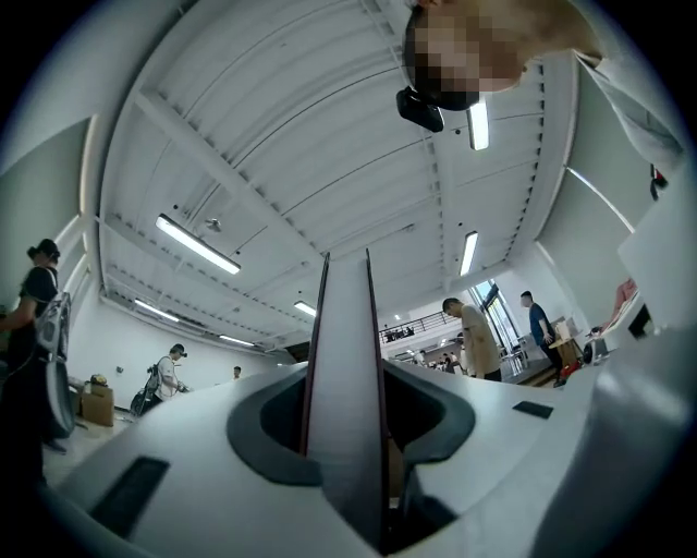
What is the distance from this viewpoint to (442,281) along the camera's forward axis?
12.189 ft

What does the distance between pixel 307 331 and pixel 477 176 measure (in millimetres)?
5271

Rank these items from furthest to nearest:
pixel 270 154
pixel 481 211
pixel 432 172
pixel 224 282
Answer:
pixel 224 282, pixel 481 211, pixel 432 172, pixel 270 154

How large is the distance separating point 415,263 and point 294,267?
219.2cm

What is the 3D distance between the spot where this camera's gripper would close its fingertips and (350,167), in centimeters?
182.3

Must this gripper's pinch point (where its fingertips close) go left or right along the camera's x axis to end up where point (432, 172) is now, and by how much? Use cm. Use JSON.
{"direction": "right", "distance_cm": 96.8}

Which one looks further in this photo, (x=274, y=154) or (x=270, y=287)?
(x=270, y=287)

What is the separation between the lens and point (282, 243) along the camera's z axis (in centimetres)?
215.8

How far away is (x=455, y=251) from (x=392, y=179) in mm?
2079

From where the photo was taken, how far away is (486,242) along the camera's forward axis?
2731 millimetres

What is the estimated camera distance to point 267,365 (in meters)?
5.294

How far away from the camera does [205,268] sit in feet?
7.402

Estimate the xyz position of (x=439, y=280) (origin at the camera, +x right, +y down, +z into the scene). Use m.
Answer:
(2.197, -0.003, 3.682)

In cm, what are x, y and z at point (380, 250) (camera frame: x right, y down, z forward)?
(51.0, -49.1, 257.2)

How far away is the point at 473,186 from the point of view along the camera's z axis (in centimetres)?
173.0

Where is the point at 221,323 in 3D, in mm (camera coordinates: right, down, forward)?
(-3497, 1169, 3788)

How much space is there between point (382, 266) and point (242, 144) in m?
2.637

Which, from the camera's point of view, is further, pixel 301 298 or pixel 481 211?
pixel 301 298

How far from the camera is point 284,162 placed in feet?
4.384

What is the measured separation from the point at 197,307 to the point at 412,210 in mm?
4932

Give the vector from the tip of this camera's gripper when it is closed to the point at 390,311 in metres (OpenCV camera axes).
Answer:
(1.140, 0.787, 4.292)

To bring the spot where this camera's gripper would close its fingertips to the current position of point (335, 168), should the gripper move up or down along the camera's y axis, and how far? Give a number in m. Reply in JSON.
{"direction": "up", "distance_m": 1.191}

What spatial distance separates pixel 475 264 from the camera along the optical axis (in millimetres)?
3335

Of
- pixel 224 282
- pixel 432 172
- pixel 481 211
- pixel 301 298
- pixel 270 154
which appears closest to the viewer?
pixel 270 154

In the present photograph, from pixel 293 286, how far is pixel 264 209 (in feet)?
5.567

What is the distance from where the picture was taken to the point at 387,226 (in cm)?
218.5

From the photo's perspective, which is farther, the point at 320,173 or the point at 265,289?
the point at 265,289
